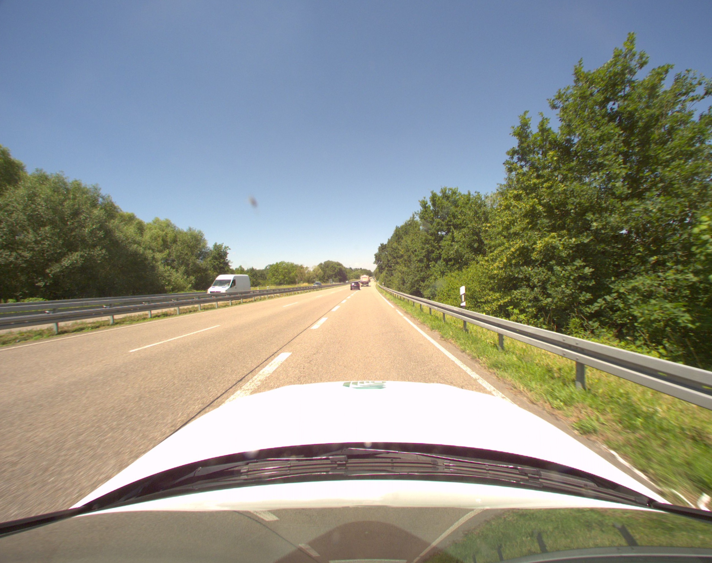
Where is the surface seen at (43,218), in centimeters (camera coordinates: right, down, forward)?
(-2802, -539, 2350)

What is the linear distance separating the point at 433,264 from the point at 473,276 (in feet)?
28.4

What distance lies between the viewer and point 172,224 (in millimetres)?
48460

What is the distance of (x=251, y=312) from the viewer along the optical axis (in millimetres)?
14829

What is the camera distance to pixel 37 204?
22.7 m

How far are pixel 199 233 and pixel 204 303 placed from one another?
133 feet

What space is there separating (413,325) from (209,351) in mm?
6224

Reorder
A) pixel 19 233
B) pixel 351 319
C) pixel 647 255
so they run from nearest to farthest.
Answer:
pixel 647 255 < pixel 351 319 < pixel 19 233

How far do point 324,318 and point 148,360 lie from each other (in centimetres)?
677

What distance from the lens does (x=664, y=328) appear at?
5776mm

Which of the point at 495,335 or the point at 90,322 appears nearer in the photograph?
the point at 495,335

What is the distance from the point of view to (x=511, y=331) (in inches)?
196

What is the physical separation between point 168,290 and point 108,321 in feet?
110

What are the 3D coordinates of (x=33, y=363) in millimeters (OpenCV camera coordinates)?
(-6693, 1689, 5443)

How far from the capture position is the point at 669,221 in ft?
20.6

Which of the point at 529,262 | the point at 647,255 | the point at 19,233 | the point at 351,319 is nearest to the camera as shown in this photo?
the point at 647,255

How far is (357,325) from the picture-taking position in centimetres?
942

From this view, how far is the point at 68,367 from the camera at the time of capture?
16.9ft

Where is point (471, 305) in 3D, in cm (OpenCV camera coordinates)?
(479, 111, 1155)

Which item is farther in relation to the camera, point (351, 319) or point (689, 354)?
point (351, 319)

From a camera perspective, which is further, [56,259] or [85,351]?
[56,259]

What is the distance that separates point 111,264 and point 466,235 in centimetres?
3363

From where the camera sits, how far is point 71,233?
1018 inches
